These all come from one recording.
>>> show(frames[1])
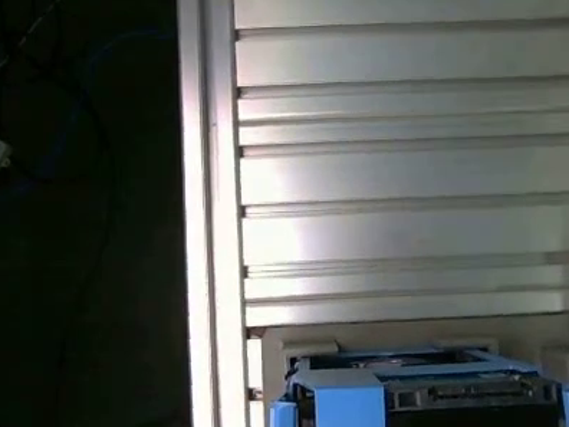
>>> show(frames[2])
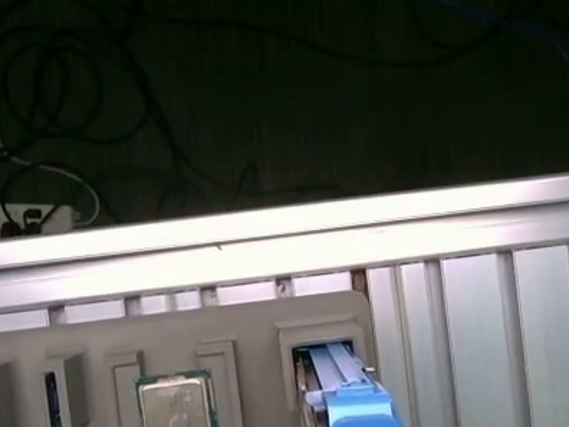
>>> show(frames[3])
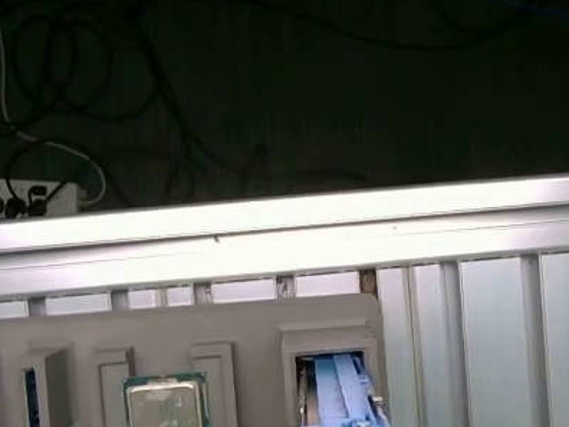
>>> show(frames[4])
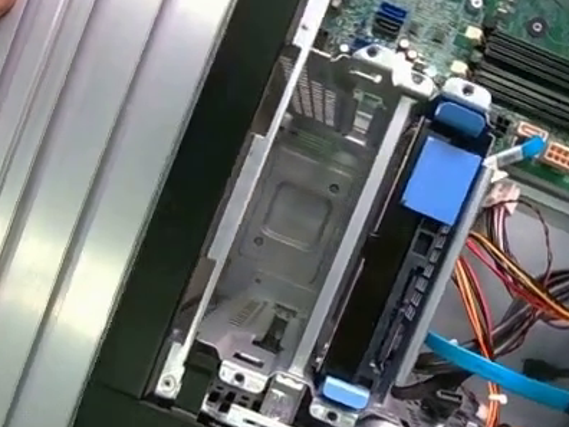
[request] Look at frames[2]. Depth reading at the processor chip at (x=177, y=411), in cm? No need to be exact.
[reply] roughly 28 centimeters
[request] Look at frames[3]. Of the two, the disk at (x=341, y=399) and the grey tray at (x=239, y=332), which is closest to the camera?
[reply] the disk
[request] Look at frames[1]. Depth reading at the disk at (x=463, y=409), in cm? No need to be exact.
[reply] roughly 21 centimeters
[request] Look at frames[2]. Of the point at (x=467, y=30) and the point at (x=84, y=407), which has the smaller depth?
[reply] the point at (x=84, y=407)
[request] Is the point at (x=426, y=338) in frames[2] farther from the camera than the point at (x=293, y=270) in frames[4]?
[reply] no
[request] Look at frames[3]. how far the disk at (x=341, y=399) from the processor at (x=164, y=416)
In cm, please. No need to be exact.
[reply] roughly 11 centimeters
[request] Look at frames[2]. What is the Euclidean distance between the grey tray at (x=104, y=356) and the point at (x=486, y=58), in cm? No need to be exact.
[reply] roughly 106 centimeters
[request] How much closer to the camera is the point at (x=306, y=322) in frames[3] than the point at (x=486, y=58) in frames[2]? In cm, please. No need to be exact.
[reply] 88 centimeters
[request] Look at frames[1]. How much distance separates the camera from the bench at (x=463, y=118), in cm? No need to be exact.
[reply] roughly 38 centimeters
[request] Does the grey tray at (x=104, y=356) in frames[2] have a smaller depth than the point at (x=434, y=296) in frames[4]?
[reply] no
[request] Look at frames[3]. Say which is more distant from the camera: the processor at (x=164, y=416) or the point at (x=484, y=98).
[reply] the point at (x=484, y=98)
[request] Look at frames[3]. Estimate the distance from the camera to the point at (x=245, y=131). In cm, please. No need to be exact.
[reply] roughly 111 centimeters
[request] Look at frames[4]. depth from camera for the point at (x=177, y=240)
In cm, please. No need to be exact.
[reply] roughly 19 centimeters
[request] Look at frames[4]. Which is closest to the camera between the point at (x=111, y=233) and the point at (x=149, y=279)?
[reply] the point at (x=149, y=279)
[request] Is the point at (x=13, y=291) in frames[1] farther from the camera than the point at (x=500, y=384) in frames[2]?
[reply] yes
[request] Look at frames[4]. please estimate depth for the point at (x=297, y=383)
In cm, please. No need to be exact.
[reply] roughly 20 centimeters
